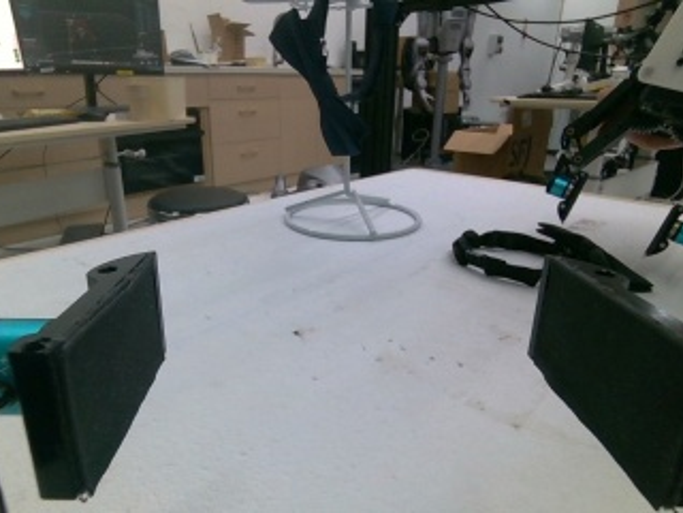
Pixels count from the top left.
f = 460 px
Query: How much greater is the camera distance to the spot at pixel <107, 167> than to the spot at pixel <1, 135>? (in cm) Answer in a sentence.
Result: I'd say 70.3 cm.
Query: What's the z-distance of the spot at pixel <193, 69> from the camera? (in cm) Tell me briefly.
Result: Somewhere near 264.7 cm.
Query: Say the depth of the spot at pixel <432, 473>. (in cm) Tell me briefly.
Result: 17.3 cm or so.
Query: What's the distance to the spot at pixel <494, 473> from the camera position? (in cm) Tell me briefly.
Result: 17.5 cm.
Query: Of the two, the spot at pixel <159, 242> and the spot at pixel <649, 184>, which is closest to the camera? Tell me briefly.
Result: The spot at pixel <159, 242>, I think.
Query: What is the true 3D distance from the spot at pixel <649, 184> to the spot at pixel <1, 135>? (in cm) Tell me briefly.
Result: Straight line: 276.1 cm.
